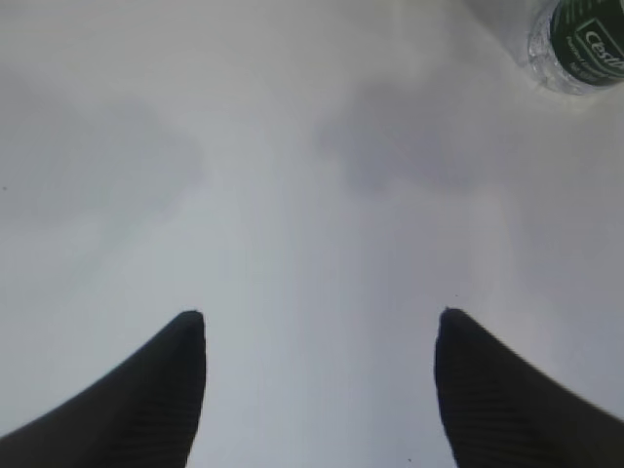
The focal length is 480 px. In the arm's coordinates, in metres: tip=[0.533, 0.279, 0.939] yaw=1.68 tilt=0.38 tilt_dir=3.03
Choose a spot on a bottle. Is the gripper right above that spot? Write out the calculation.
Bottle: pixel (577, 34)
Where the gripper would land: (293, 274)
Error right in the image ≈ 0.141 m
Error up in the image ≈ 0.126 m
Image right, in the arm's axes = (cos(yaw), sin(yaw)) = (cos(1.68), sin(1.68)) = (-0.109, 0.994)
Image up, in the arm's axes = (-sin(yaw), cos(yaw)) = (-0.994, -0.109)
Move = error right × image right + error up × image up = 0.141 × (-0.109, 0.994) + 0.126 × (-0.994, -0.109) = (-0.141, 0.126) m
Goal = tip + move = (0.533, 0.279) + (-0.141, 0.126) = (0.392, 0.405) m
Length of the move = √((-0.141)² + 0.126²) = 0.189 m
Lined up (within 0.02 m)? 0.189 ≥ 0.02, so no
